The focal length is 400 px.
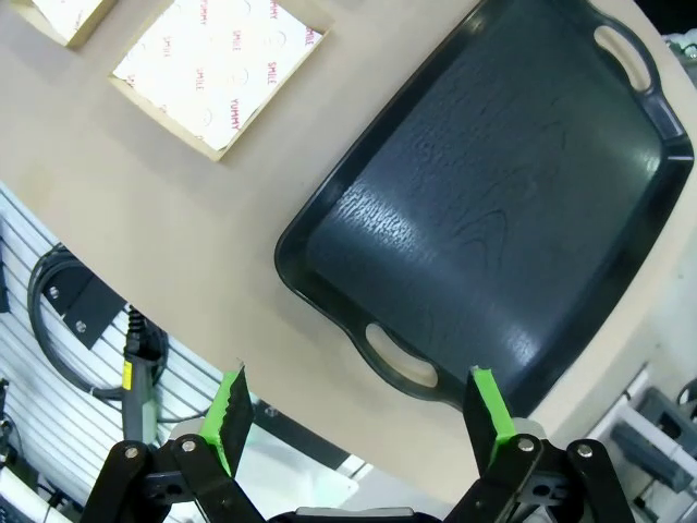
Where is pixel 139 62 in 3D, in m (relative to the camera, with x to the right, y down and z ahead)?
(-0.179, -0.175, 0.266)

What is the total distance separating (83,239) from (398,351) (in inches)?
11.89

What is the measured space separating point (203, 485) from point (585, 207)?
1.242 ft

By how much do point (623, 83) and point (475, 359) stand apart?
1.072 feet

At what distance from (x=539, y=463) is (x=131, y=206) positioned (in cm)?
33.4

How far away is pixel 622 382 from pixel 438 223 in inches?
70.24

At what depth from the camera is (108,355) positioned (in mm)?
460

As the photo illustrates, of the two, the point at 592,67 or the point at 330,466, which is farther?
the point at 330,466

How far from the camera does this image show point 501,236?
328 millimetres

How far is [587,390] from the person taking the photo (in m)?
0.381

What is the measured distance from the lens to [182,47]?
0.273 m

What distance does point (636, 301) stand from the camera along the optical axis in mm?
366

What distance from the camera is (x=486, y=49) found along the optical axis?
0.963 ft

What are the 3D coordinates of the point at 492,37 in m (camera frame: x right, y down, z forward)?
(0.123, -0.205, 0.292)

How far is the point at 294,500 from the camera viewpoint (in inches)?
18.08

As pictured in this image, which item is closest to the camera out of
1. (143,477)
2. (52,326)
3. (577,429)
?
(143,477)

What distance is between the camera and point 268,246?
315 mm

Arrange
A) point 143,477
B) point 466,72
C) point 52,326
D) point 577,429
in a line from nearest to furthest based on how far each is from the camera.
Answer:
1. point 143,477
2. point 466,72
3. point 52,326
4. point 577,429

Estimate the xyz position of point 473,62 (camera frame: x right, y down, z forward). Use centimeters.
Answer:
(10.2, -17.7, 29.5)

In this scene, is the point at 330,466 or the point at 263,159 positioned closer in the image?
the point at 263,159

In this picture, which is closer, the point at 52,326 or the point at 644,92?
the point at 644,92

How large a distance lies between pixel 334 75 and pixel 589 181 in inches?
10.03

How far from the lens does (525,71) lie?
30.0 cm
